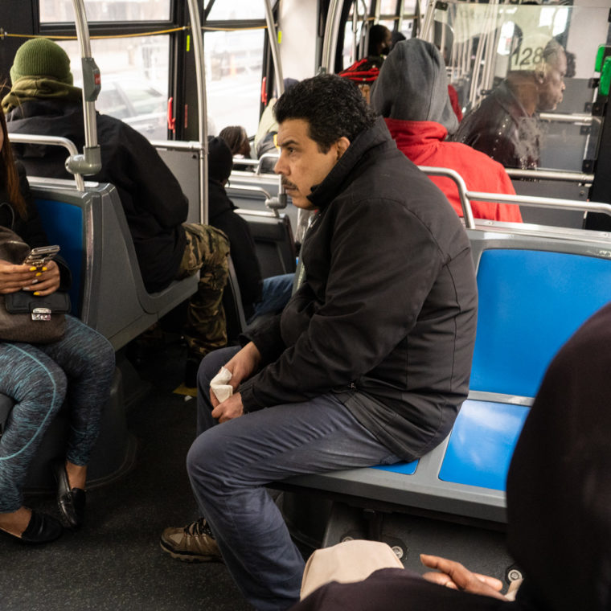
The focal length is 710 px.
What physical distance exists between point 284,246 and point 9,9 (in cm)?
223

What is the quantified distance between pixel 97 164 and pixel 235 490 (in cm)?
129

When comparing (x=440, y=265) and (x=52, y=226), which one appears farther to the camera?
(x=52, y=226)

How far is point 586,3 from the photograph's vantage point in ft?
15.5

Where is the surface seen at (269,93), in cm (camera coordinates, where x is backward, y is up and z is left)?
(-862, 256, 43)

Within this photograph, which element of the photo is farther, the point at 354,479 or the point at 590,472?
the point at 354,479

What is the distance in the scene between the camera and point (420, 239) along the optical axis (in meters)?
1.70

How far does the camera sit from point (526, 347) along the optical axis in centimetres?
225

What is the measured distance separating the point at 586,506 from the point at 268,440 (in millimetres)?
1279

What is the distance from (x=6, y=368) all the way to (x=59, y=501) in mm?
516

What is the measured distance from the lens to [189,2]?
3.29 meters

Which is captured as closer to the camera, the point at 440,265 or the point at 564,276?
the point at 440,265

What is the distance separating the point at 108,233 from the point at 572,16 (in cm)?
331

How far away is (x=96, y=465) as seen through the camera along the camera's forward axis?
2.66 meters

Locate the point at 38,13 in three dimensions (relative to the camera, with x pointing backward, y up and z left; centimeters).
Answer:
(-453, 186, 170)

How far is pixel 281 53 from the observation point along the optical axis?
9258 mm

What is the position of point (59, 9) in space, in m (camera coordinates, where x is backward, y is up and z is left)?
(-4.78, 1.99, 1.65)

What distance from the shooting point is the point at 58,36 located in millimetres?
4797

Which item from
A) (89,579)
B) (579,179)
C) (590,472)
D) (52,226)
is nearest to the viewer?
(590,472)

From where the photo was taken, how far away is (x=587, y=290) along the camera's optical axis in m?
2.17

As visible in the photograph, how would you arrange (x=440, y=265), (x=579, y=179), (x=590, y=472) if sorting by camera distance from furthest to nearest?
1. (x=579, y=179)
2. (x=440, y=265)
3. (x=590, y=472)

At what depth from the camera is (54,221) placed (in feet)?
8.62

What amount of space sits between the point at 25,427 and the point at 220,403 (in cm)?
65
